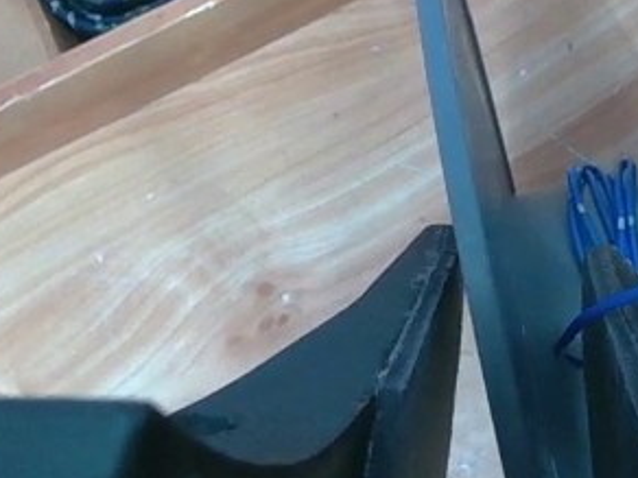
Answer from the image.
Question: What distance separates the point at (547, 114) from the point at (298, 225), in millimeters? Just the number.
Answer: 88

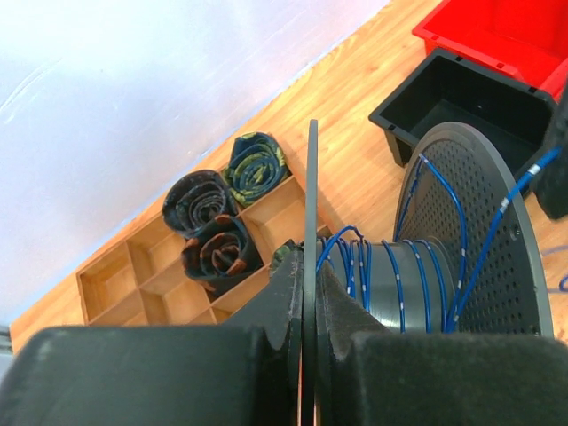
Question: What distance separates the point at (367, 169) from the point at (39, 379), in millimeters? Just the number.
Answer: 487

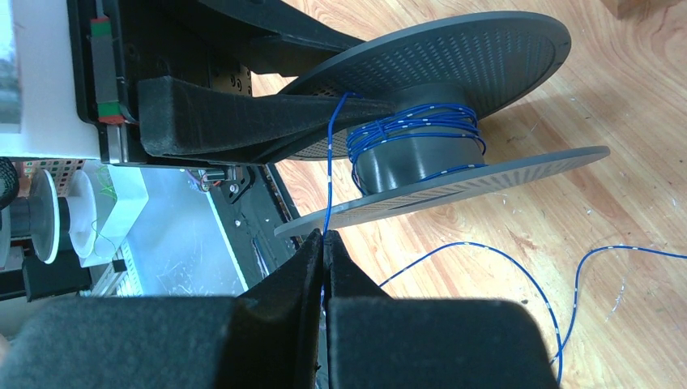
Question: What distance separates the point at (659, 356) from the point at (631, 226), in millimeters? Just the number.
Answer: 88

